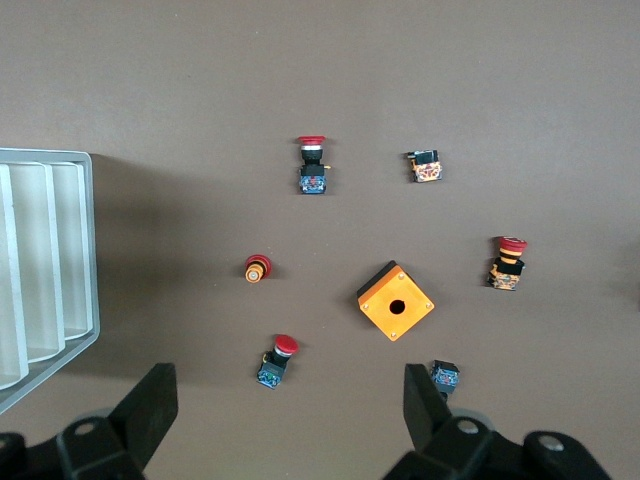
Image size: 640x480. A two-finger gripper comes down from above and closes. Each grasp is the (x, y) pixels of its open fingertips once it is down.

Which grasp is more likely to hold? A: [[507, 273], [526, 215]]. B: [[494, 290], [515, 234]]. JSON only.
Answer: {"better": "B", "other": "finger_hits_object"}

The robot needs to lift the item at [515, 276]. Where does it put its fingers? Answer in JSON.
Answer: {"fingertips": [[481, 255], [530, 267]]}

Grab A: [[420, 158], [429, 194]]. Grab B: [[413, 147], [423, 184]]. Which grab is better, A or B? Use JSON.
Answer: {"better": "B", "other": "finger_hits_object"}

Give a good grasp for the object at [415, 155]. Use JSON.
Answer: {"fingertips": [[404, 170], [442, 159]]}

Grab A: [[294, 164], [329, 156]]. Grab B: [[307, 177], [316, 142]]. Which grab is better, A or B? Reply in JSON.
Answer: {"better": "A", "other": "too_narrow"}

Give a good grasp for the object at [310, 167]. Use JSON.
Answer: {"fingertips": [[294, 165], [330, 165]]}

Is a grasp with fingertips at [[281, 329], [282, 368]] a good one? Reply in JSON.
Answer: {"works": false, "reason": "finger_hits_object"}

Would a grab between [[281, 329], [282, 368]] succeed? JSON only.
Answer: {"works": false, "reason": "finger_hits_object"}

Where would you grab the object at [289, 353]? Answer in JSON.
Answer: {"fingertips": [[258, 356], [293, 363]]}

